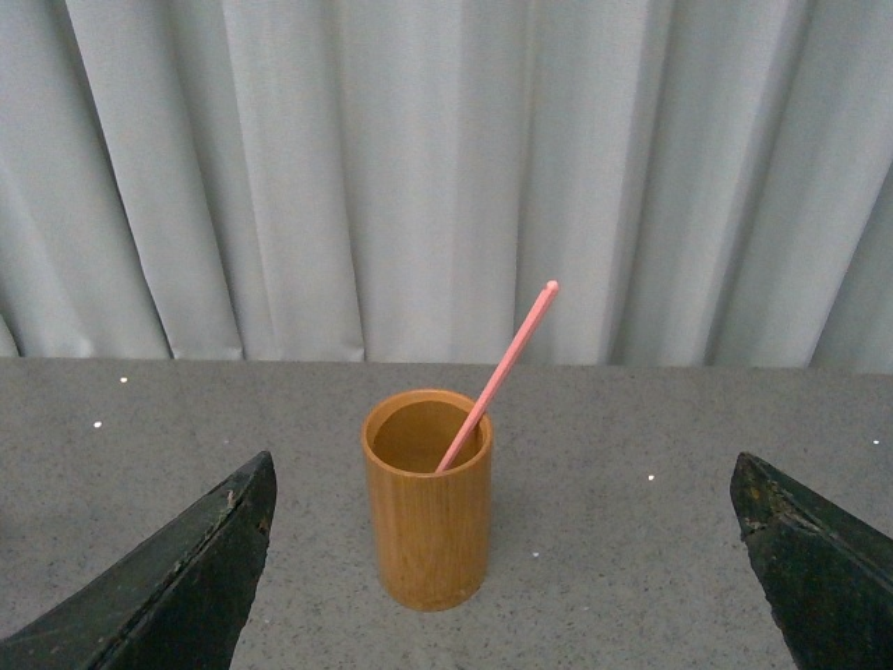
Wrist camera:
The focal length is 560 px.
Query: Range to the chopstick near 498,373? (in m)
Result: 0.342 meters
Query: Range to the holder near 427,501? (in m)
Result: 0.325 meters
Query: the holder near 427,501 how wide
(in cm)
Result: 7.6 centimeters
